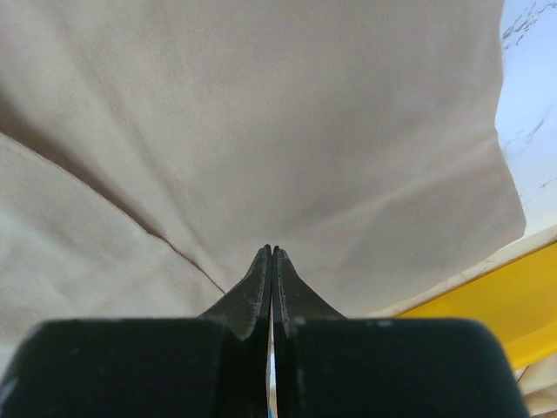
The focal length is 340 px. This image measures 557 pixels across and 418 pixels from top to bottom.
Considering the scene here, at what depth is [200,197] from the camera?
0.142 meters

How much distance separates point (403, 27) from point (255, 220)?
0.097m

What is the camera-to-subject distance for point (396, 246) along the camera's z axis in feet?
0.651

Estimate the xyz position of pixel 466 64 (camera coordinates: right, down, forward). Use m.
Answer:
(0.078, -0.059, 0.138)

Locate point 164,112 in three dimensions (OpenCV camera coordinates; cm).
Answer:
(-3.9, -3.4, 11.7)

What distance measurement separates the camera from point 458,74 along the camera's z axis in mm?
140

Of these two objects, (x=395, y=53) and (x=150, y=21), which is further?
(x=395, y=53)

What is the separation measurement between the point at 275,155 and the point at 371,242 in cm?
8.4

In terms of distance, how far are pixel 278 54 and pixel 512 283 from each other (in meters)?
0.222

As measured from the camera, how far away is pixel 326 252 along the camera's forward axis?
0.185 m

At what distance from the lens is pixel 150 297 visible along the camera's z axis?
17.3 cm

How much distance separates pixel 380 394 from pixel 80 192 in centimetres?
13.3

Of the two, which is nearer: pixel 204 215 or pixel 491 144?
pixel 204 215

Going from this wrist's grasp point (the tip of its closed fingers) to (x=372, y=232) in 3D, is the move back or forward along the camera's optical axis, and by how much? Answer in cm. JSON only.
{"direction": "forward", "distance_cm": 3.6}

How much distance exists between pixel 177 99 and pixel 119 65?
2.0 centimetres

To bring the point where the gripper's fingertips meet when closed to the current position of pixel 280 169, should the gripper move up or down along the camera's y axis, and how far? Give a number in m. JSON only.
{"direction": "up", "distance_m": 0.038}

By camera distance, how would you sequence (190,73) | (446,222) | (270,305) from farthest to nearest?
(446,222), (190,73), (270,305)

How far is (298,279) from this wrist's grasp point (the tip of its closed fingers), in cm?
4.3

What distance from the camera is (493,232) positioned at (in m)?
0.217

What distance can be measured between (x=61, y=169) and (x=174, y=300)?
87 mm

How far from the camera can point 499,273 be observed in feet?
0.783

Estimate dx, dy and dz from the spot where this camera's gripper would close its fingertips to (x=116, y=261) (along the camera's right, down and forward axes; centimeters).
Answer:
(-7.1, 0.3, 0.4)

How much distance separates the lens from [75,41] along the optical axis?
0.321 ft

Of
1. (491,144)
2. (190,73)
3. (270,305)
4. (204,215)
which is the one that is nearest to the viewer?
(270,305)

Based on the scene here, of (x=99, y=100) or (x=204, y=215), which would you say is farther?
(x=204, y=215)

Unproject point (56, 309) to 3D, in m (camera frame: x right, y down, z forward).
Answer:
(-0.105, 0.047, 0.160)

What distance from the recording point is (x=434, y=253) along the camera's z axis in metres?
0.213
